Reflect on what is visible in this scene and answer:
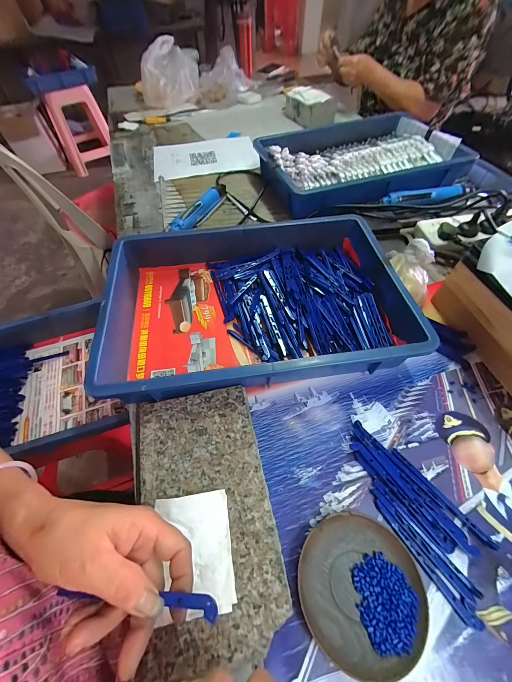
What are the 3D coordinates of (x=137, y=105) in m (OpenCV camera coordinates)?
(-0.482, -0.953, 1.074)

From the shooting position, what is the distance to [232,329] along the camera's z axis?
43.8cm

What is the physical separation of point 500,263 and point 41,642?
54.5cm

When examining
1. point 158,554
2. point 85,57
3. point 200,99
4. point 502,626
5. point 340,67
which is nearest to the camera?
point 158,554

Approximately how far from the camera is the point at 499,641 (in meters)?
0.257

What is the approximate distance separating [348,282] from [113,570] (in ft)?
1.479

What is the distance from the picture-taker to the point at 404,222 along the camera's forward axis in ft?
1.840

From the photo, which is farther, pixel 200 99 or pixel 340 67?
pixel 200 99

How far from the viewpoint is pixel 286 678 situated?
0.241 m

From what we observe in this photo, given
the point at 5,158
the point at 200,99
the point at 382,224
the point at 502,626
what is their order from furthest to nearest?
the point at 200,99, the point at 5,158, the point at 382,224, the point at 502,626

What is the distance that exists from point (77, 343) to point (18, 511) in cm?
48.2

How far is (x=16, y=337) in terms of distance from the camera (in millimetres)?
600

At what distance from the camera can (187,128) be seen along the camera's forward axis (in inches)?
34.54

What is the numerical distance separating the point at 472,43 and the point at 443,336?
3.088 feet

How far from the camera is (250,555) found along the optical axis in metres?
0.269

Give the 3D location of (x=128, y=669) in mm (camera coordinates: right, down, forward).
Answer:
(-83, 213, 180)

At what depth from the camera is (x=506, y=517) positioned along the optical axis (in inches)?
12.12

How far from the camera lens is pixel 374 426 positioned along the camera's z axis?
36.1cm

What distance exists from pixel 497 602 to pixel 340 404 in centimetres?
22.8

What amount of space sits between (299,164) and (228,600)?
743 mm

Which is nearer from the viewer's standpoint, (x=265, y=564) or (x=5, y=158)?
(x=265, y=564)

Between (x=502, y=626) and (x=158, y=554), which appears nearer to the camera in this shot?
(x=158, y=554)

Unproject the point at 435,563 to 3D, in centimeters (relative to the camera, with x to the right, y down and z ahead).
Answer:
(18.2, 22.6, 28.5)
